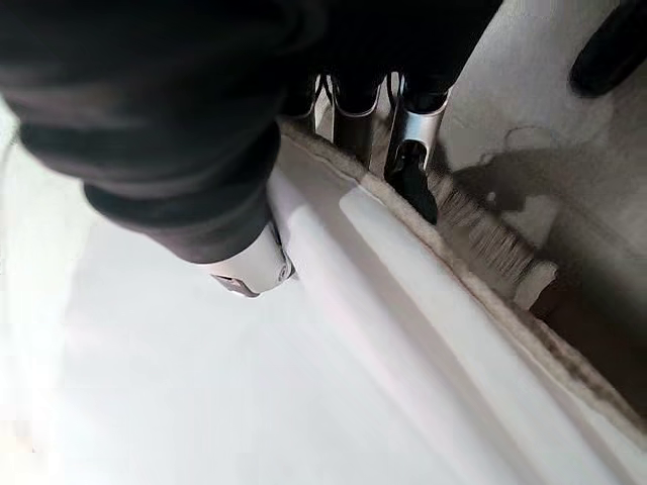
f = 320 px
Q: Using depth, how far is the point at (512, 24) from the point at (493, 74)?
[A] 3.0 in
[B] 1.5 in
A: A
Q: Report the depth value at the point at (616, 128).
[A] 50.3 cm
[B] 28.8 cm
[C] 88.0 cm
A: A
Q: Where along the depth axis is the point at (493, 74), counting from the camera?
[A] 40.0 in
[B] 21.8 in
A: B
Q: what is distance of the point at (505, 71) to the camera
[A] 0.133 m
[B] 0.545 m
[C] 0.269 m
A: B
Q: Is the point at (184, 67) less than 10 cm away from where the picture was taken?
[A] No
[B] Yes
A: B
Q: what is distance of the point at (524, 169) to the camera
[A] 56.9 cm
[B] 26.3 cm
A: A
